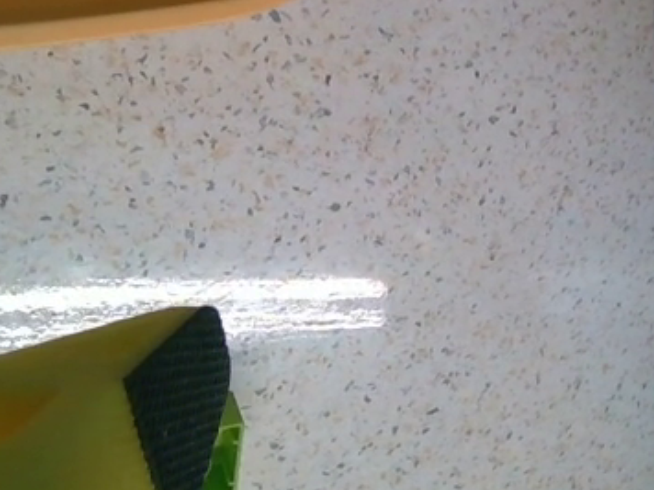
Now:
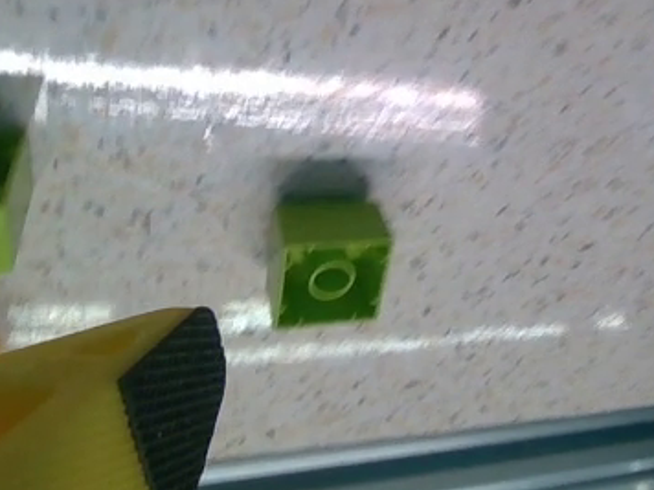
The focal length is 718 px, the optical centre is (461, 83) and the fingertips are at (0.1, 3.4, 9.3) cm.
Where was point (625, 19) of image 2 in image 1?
[432, 210]
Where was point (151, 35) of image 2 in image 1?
[27, 267]
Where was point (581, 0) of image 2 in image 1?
[391, 200]
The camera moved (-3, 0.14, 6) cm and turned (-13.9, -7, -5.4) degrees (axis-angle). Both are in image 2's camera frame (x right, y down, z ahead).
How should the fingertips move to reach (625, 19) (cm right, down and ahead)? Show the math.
Same point in image 1: (432, 210)
Lens distortion: small
Corrected for the turn = (432, 210) rotated by (13.9, 7, 5.4) degrees = (516, 35)
Shift in x = 516 − 625 = -109 px
Pixels from centre = 516 − 461 = 55 px
Depth = (focal length × move right − pixels from centre × move ahead) ÷ shift = (718 × (-3) − 55 × 6) ÷ (-109) = (-2154 − 330) ÷ (-109) = -2484 ÷ (-109) = 22.8 cm
Right of the camera = (x − centre x) × depth ÷ focal length = (625 − 461) × 22.8 ÷ 718 = 5.2 cm
Down from the camera = (y − centre y) × depth ÷ focal length = (19 − 83) × 22.8 ÷ 718 = -2.0 cm
From the fingertips = (right, down, depth) − fingertips = (5.2, -2.0, 22.8) − (0.1, 3.4, 9.3) = (5.1, -5.4, 13.5) cm
Would the fingertips close on that exact spot? no
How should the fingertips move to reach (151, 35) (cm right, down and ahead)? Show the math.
Same point in image 1: (27, 267)
Lens distortion: small, but the parallax is too slight for a reliable depth
Depth by eye ≈ 17.7 cm
Right of the camera = (x − centre x) × depth ÷ focal length = (151 − 461) × 17.7 ÷ 718 = -7.6 cm
Down from the camera = (y − centre y) × depth ÷ focal length = (35 − 83) × 17.7 ÷ 718 = -1.2 cm
From the fingertips = (right, down, depth) − fingertips = (-7.6, -1.2, 17.7) − (0.1, 3.4, 9.3) = (-7.7, -4.6, 8.4) cm
Would the fingertips close on that exact spot? no
